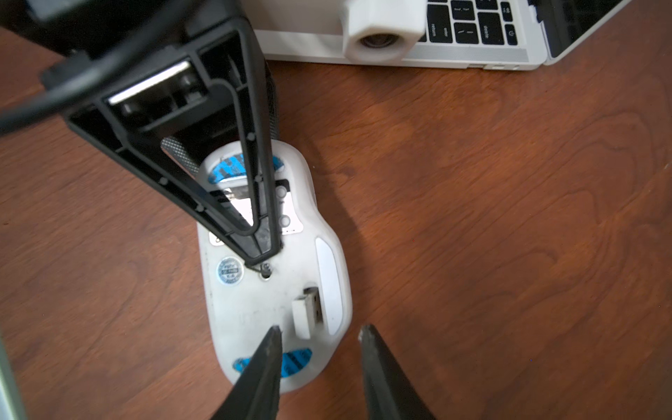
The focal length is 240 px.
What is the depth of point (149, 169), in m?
0.09
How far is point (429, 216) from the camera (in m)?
0.15
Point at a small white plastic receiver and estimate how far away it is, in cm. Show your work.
Pixel: (302, 299)
Edges: (203, 279), (343, 255)
Size in pixels = sqrt((343 - 203)^2 + (279 - 255)^2) = 142 px
Real size ≈ 6.2 cm
Depth = focal length * real size / size in pixels = 240 * 6.2 / 142 = 10.5 cm
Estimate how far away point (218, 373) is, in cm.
12.4
